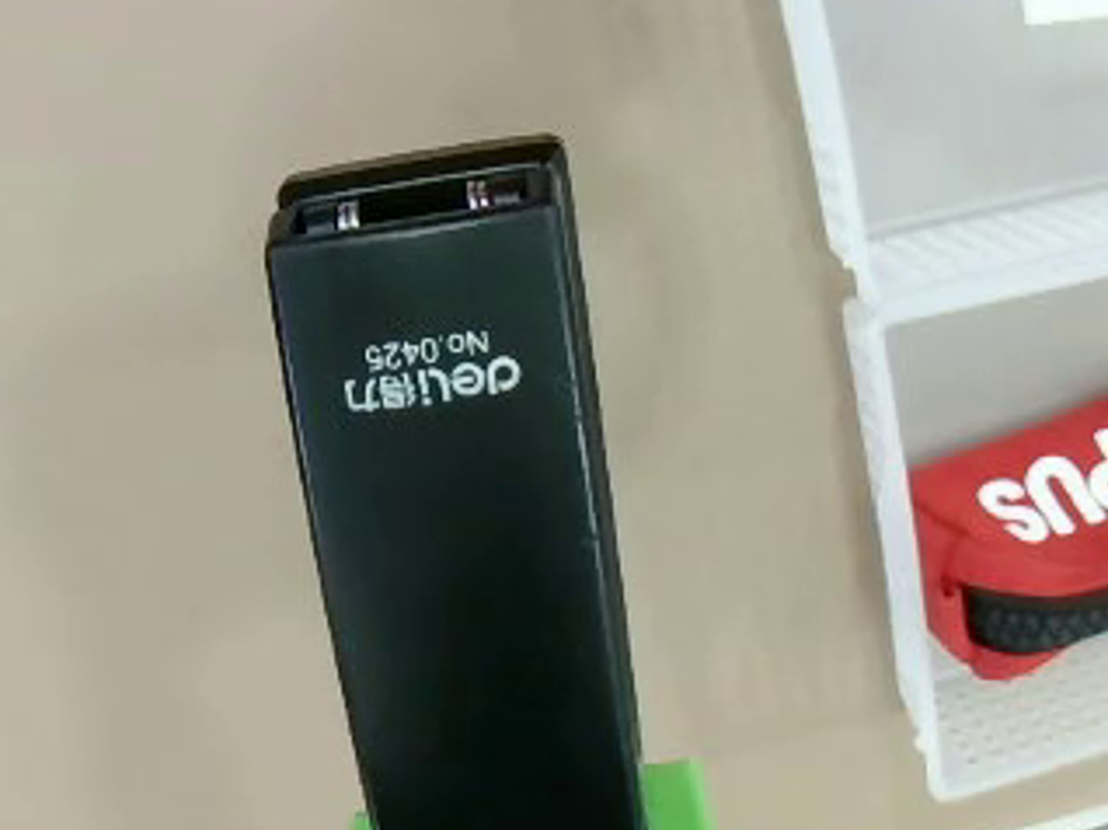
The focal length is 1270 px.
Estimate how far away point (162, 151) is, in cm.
47.7
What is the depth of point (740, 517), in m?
0.538
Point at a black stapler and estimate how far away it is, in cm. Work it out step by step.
Location: (458, 664)
Opposite edges: (341, 687), (628, 650)
Span in the image = sqrt((628 - 341)**2 + (687 - 650)**2) = 289 px
True span ~ 2.7 cm
Distance from the camera = focal length * true span / span in the image = 1270 * 2.7 / 289 = 11.9 cm
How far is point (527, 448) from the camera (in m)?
0.111
